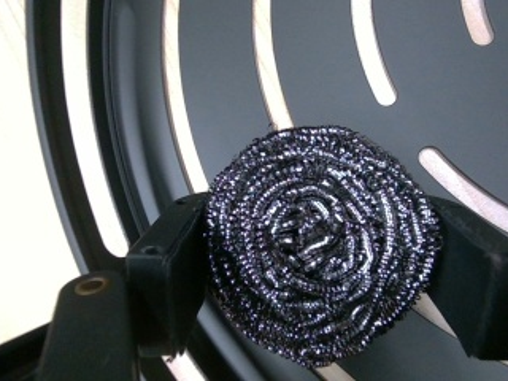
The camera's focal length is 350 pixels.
open gripper how much for the round steel-wool scourer?
[A] 0.036 meters [B] 0.053 meters
-> [B]
what is distance of the round steel-wool scourer to the camera
[A] 0.076 meters [B] 0.045 meters [C] 0.129 meters [D] 0.217 meters
-> [A]
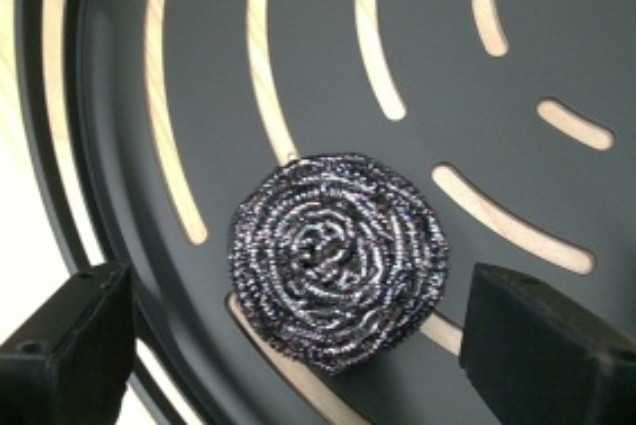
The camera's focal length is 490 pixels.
what is distance of the dark slotted corner caddy to the camera
[A] 0.074 meters [B] 0.160 meters [C] 0.345 meters [D] 0.035 meters
-> [B]
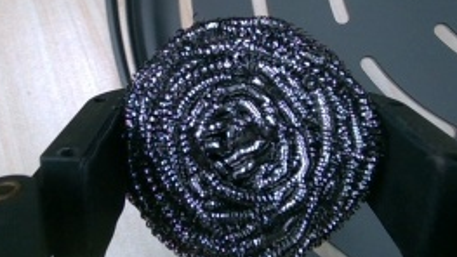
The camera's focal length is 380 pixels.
what is distance of the round steel-wool scourer to the camera
[A] 0.076 meters [B] 0.041 meters
-> [A]
